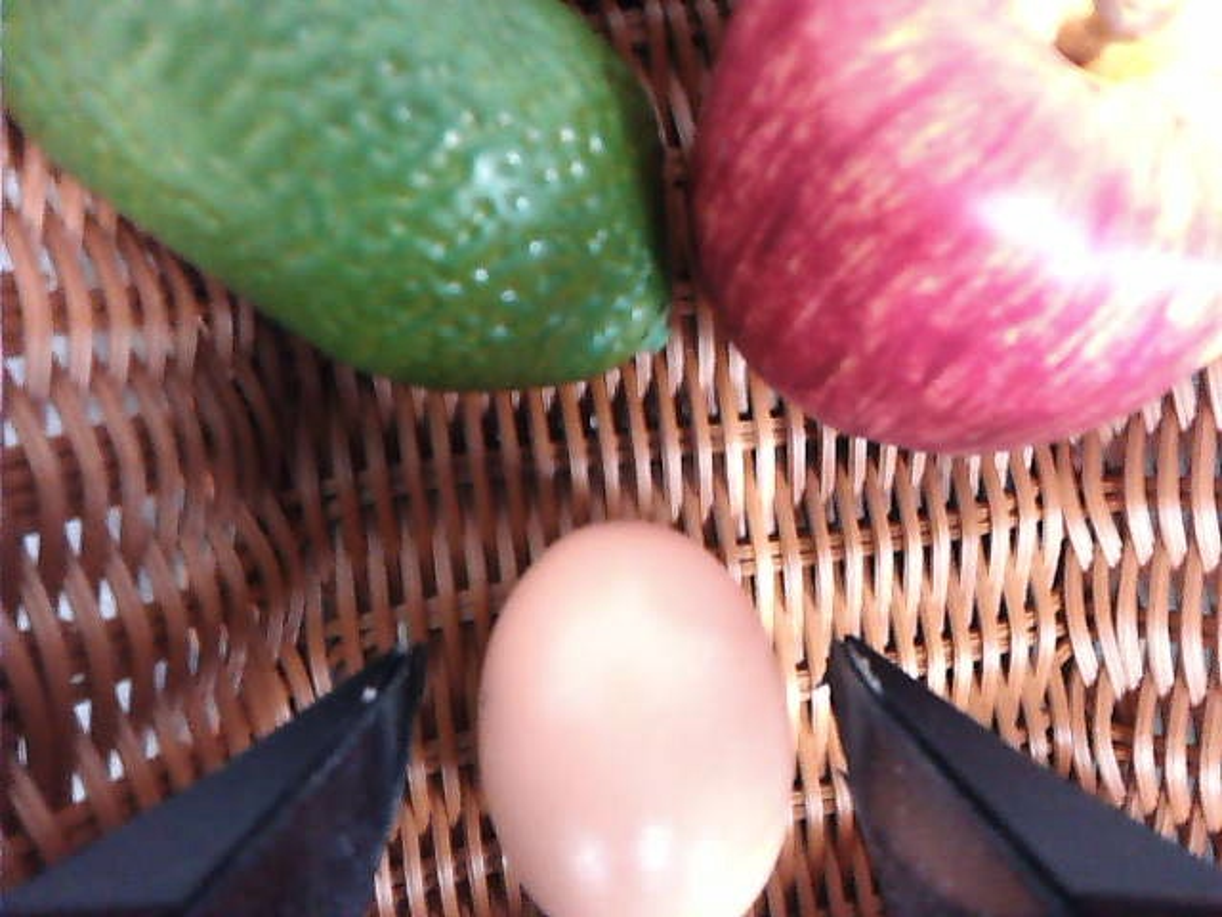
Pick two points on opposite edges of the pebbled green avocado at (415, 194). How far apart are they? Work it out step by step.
True size ≈ 5.9 cm
Opposite edges: (102, 194), (659, 194)
Size in pixels = 659 − 102 = 557 px
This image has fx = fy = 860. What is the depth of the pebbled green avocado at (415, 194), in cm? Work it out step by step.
Depth = focal length × true size ÷ size in pixels = 860 × 5.9 ÷ 557 = 9.1 cm
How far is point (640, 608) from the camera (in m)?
0.108
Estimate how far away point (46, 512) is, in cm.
9.9
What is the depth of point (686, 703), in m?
0.106
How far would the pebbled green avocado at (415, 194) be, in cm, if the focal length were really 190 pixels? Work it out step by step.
Depth = focal length × true size ÷ size in pixels = 190 × 5.9 ÷ 557 = 2.0 cm
